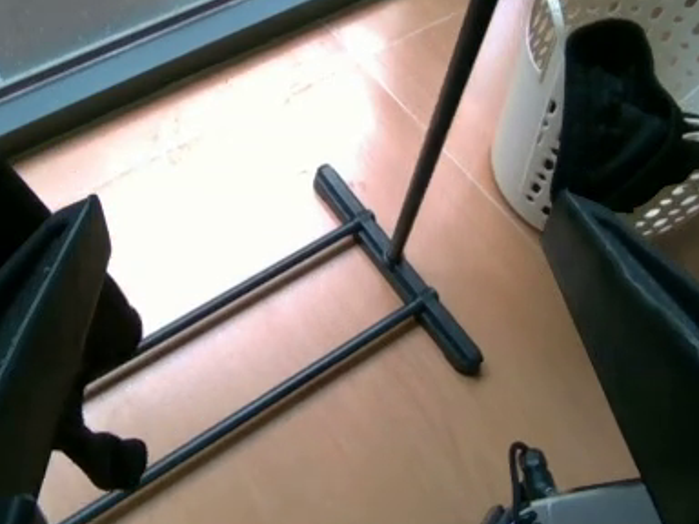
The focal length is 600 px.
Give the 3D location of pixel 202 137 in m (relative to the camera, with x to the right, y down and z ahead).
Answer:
(-0.259, -0.220, 1.025)

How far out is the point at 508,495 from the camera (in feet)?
2.670

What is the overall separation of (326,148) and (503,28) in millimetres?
489

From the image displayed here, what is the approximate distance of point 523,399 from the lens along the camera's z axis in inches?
34.39

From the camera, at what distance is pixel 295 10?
1.132m

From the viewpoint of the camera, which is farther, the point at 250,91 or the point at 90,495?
the point at 250,91

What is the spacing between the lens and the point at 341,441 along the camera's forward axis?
2.688 ft

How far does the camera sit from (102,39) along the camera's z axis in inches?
39.59

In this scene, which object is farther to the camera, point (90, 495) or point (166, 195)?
point (166, 195)

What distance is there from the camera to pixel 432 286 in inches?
36.98

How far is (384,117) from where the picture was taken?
1.086m

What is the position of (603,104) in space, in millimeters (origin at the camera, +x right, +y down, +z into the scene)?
(277, -174, 682)

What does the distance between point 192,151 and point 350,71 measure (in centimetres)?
34.5

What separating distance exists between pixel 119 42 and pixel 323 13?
0.406m

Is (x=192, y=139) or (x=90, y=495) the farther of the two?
(x=192, y=139)

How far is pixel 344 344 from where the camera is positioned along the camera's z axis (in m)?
0.865

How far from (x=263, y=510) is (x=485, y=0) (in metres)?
0.642

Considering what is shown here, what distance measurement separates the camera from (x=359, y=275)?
0.933m

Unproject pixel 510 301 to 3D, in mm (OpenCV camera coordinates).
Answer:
(242, 59, 943)

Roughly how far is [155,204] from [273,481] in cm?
47.2

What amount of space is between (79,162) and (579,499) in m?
0.874
